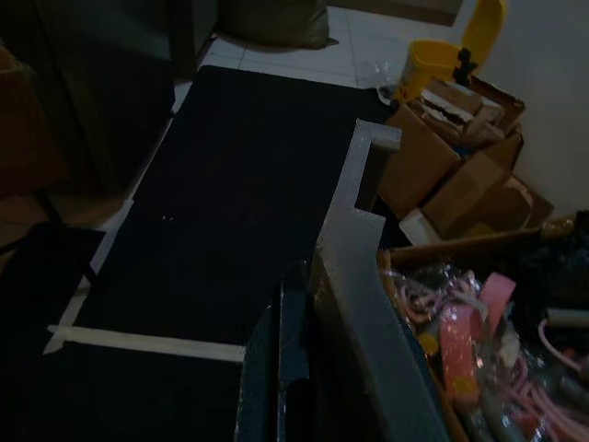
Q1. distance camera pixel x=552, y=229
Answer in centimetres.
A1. 70 cm

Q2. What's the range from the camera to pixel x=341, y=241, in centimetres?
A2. 8 cm

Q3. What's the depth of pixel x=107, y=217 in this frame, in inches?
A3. 40 in

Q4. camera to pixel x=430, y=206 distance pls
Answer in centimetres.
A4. 98 cm

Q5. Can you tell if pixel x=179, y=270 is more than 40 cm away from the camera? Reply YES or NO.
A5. YES

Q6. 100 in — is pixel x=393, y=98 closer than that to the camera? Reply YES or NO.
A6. YES

